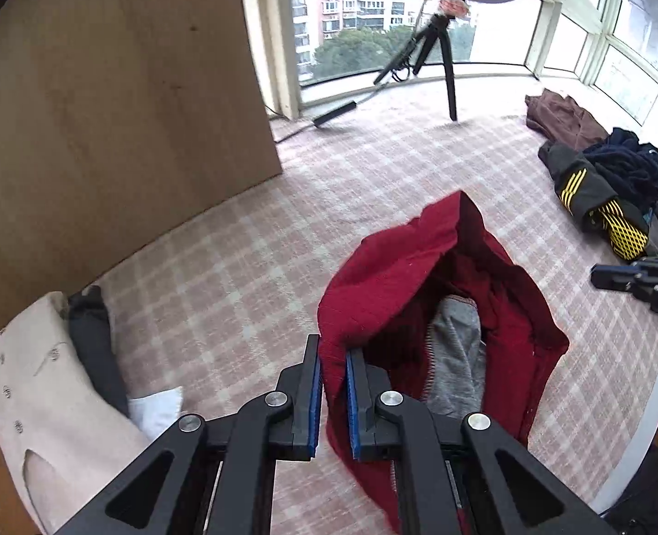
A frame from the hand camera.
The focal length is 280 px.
Looking at this photo, what's the depth of the spot at pixel (216, 94)?
A: 3.0 centimeters B: 11.2 centimeters C: 5.8 centimeters D: 21.9 centimeters
Answer:
D
Looking at this photo, what's the depth of the spot at pixel (416, 131)?
A: 41.5 centimeters B: 67.0 centimeters
Answer:
A
Looking at this photo, what's the depth of the spot at pixel (206, 89)?
A: 9.8 centimeters B: 21.0 centimeters C: 96.1 centimeters D: 44.9 centimeters
Answer:
B
Looking at this photo, what's the depth of the spot at pixel (103, 223)?
A: 42.6 centimeters B: 23.1 centimeters
Answer:
B
